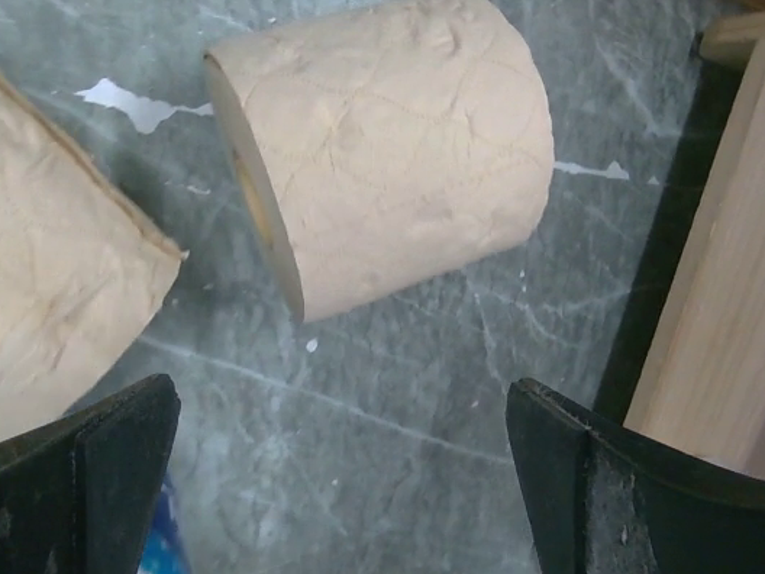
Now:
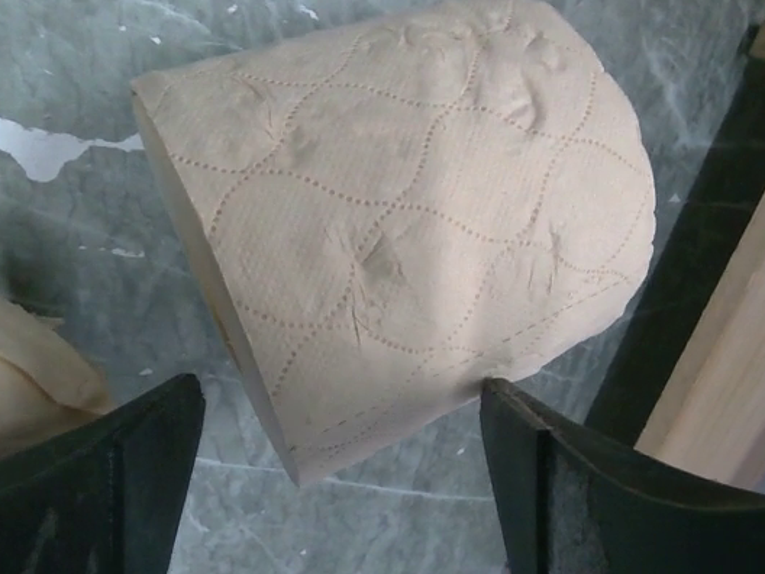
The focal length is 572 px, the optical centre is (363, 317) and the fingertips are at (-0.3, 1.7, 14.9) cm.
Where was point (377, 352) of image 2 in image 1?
[347, 181]
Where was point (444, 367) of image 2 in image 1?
[397, 203]
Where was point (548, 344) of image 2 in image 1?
[481, 207]
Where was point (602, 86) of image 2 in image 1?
[502, 29]
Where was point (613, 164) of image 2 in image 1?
[510, 74]
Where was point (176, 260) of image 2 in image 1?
[231, 198]
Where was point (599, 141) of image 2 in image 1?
[500, 61]
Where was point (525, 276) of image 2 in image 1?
[449, 142]
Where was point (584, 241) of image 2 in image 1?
[492, 123]
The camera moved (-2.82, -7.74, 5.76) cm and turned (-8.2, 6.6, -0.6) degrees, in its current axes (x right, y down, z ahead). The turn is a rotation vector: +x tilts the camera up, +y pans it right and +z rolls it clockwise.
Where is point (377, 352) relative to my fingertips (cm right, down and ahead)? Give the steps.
Match in image 1: (347, 181)
Lens distortion: small
Corrected for the turn = (347, 181) rotated by (8.2, -6.6, 0.6) degrees = (280, 88)
Disparity in y = 88 − 352 = -264 px
Pixels from centre = 88 − 317 = -229 px
Depth = (focal length × move down − pixels from centre × move ahead) / disparity = (572 × (-7.74) − (-229) × 5.76) / (-264) = (-4427.28 − (-1319.04)) / (-264) = -3108.24 / (-264) = 11.8 cm
Right of the camera = (x − centre x) × depth / focal length = (377 − 363) × 11.8 / 572 = 0.3 cm
Down from the camera = (y − centre y) × depth / focal length = (352 − 317) × 11.8 / 572 = 0.7 cm
From the fingertips = (right, down, depth) − fingertips = (0.3, 0.7, 11.8) − (-0.3, 1.7, 14.9) = (0.6, -1.0, -3.1) cm
Is that point where the fingertips would close? no
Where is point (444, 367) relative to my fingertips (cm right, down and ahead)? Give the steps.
Match in image 1: (397, 203)
Lens distortion: small
Corrected for the turn = (397, 203) rotated by (8.2, -6.6, 0.6) degrees = (333, 115)
Disparity in y = 115 − 367 = -252 px
Pixels from centre = 115 − 317 = -202 px
Depth = (focal length × move down − pixels from centre × move ahead) / disparity = (572 × (-7.74) − (-202) × 5.76) / (-252) = (-4427.28 − (-1163.52)) / (-252) = -3263.76 / (-252) = 13.0 cm
Right of the camera = (x − centre x) × depth / focal length = (444 − 363) × 13.0 / 572 = 1.8 cm
Down from the camera = (y − centre y) × depth / focal length = (367 − 317) × 13.0 / 572 = 1.1 cm
From the fingertips = (right, down, depth) − fingertips = (1.8, 1.1, 13.0) − (-0.3, 1.7, 14.9) = (2.1, -0.6, -1.9) cm
Is that point where the fingertips would close? no
